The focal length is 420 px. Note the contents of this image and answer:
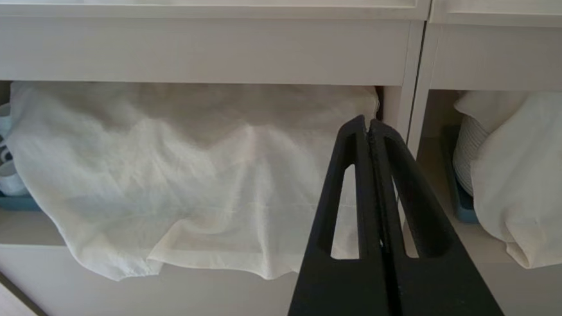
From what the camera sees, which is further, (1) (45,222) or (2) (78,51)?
(1) (45,222)

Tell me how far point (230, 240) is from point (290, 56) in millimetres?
438

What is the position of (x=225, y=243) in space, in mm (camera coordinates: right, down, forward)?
(-103, 162, 815)

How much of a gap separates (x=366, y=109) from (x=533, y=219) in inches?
14.59

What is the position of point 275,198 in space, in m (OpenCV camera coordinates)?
(-0.008, 0.072, 0.768)

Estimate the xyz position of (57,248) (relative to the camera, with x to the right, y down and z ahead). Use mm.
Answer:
(-435, 177, 880)

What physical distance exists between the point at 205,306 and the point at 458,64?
792 millimetres

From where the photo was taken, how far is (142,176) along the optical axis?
819 millimetres

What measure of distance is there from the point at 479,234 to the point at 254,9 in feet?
2.017

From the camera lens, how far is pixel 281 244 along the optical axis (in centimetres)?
78.9

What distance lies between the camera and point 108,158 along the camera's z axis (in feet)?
2.699

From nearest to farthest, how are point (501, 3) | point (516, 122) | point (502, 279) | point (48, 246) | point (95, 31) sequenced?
point (501, 3) → point (95, 31) → point (516, 122) → point (502, 279) → point (48, 246)

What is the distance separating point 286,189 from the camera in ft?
2.506

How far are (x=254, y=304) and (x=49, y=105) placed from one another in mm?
587

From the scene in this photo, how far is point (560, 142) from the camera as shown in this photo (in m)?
0.637

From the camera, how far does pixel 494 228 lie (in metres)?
0.757

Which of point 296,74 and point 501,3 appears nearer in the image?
point 501,3

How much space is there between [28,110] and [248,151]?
1.493ft

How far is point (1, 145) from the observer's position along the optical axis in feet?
3.066

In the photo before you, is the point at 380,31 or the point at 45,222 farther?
the point at 45,222

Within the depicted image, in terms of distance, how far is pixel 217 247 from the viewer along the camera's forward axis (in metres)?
0.817

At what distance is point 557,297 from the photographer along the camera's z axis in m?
0.806

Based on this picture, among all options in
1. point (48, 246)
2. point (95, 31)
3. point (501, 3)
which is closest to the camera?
point (501, 3)
